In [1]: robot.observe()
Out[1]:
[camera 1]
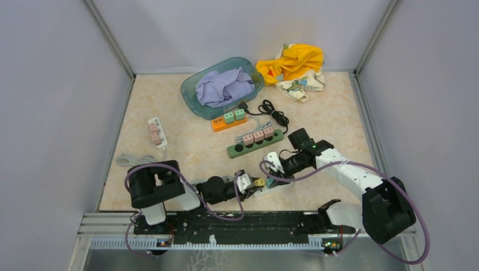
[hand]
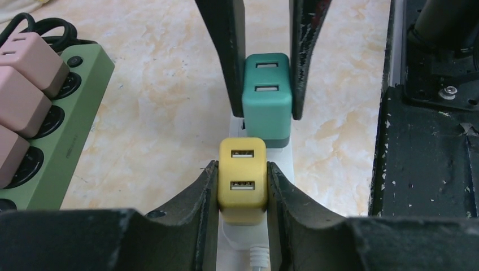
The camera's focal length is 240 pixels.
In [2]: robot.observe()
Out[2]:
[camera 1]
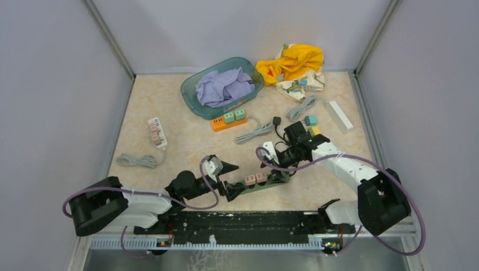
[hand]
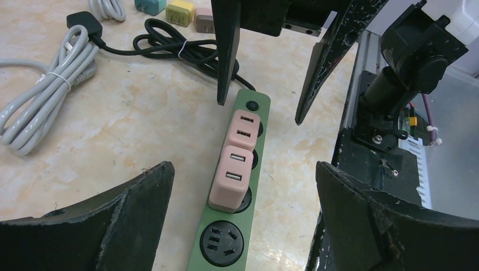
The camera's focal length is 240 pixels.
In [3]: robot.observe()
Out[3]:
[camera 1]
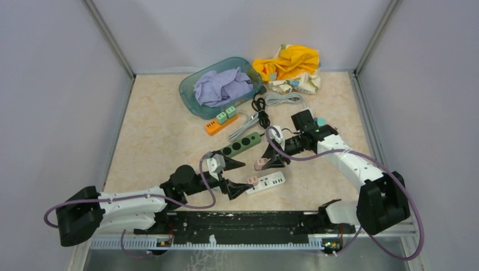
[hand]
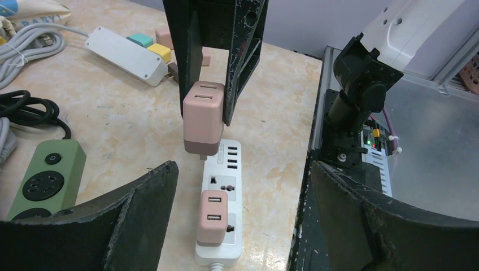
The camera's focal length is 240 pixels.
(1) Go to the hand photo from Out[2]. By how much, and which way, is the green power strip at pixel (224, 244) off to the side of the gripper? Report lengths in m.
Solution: 0.015 left
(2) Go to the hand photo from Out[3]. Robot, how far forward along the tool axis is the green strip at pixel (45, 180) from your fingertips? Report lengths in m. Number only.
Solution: 0.050
